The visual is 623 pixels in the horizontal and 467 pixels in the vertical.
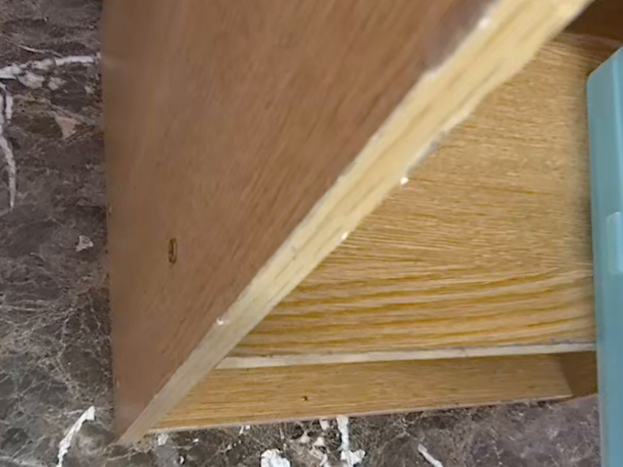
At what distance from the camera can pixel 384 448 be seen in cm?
37.5

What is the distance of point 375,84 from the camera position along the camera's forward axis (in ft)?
0.28

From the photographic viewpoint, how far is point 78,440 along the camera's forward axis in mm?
306

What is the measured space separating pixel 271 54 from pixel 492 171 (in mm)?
156

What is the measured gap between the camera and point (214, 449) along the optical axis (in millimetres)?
333

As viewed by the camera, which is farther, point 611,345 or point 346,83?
point 611,345

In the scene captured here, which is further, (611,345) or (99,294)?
(99,294)

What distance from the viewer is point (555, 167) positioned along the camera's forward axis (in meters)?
0.27

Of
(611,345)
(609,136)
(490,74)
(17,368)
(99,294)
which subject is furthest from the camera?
(99,294)

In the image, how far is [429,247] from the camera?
0.23 metres

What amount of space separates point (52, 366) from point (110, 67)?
0.536 feet

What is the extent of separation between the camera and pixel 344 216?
0.341ft

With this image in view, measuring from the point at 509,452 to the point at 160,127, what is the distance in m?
0.32

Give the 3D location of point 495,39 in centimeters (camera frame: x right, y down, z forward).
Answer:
(2.0, -2.0, 7.1)

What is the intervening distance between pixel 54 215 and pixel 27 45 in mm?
111

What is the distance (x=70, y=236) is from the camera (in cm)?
34.8

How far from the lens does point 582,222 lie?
0.870 ft

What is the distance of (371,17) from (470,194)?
0.17 metres

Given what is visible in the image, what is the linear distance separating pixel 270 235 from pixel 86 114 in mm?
304

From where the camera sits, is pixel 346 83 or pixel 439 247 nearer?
pixel 346 83

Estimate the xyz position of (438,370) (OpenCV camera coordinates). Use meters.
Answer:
(0.080, 0.084, 0.388)

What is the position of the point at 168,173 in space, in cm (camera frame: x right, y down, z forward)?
(-4.9, -1.8, 20.6)

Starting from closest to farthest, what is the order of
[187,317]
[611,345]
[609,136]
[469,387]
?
1. [187,317]
2. [611,345]
3. [609,136]
4. [469,387]
